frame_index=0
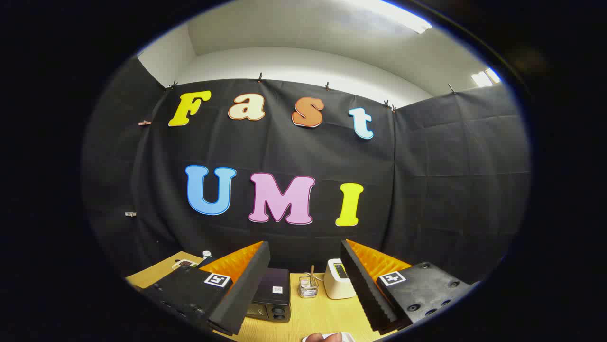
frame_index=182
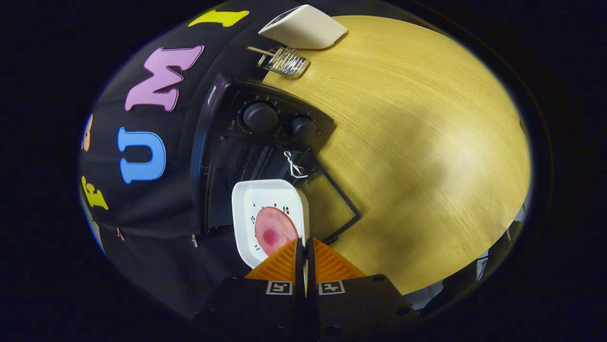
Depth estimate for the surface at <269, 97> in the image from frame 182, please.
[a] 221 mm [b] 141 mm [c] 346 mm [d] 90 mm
[b]
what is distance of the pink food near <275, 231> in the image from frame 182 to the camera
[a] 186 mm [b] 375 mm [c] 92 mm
[a]
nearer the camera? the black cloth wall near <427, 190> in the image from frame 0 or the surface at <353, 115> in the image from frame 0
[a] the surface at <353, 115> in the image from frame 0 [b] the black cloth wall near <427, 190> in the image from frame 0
[b]
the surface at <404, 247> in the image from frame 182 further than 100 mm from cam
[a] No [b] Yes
[b]
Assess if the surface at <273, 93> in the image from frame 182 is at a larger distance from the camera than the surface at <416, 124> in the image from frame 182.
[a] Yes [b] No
[b]
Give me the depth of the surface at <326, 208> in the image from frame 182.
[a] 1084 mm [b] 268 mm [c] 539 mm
[b]
